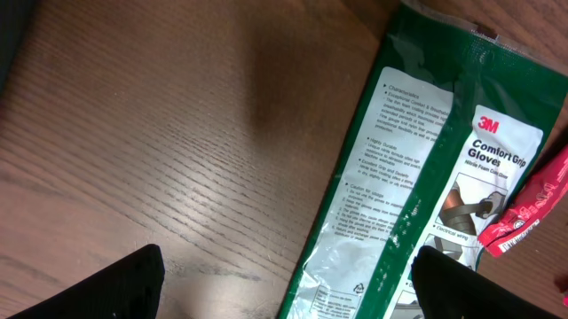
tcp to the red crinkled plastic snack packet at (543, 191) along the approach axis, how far 101 mm
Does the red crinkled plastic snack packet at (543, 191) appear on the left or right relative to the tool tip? right
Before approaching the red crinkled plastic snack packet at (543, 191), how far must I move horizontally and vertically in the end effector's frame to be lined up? 182 mm to the right, then 37 mm down
